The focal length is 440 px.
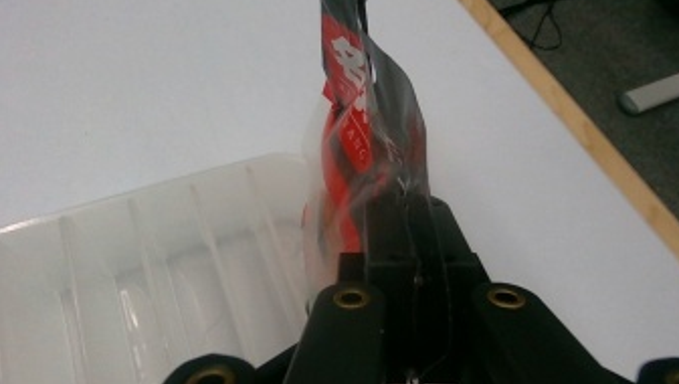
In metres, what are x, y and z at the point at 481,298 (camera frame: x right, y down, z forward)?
(0.024, 0.018, 0.072)

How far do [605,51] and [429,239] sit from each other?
151.5cm

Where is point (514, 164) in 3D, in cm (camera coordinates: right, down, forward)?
(11.7, -1.8, 28.9)

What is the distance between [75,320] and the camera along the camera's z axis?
219 mm

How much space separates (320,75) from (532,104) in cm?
15.5

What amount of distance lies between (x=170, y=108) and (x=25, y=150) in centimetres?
8.4

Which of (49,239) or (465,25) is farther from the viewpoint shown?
(465,25)

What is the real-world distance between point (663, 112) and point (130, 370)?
4.823ft

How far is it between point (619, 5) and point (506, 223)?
1548 mm

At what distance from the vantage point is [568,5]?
139.4cm

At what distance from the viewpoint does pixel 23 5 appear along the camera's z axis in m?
0.315

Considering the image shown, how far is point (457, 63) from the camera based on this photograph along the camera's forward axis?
1.079 ft

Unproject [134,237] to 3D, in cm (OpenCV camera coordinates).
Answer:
(-10.0, 2.3, 21.9)

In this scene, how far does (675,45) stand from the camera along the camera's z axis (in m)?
1.350

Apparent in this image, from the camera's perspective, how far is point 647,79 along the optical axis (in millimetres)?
1270

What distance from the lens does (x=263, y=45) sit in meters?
0.318

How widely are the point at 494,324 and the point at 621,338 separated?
0.229 metres

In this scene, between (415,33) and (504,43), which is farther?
(504,43)

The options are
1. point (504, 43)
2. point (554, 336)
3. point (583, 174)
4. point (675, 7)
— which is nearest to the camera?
point (554, 336)

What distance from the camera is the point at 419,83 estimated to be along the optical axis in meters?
0.315

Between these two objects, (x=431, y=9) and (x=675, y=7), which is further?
(x=675, y=7)

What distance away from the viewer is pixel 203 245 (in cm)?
24.0

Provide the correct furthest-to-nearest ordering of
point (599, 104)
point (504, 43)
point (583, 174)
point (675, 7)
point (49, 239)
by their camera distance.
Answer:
point (675, 7) → point (599, 104) → point (504, 43) → point (583, 174) → point (49, 239)
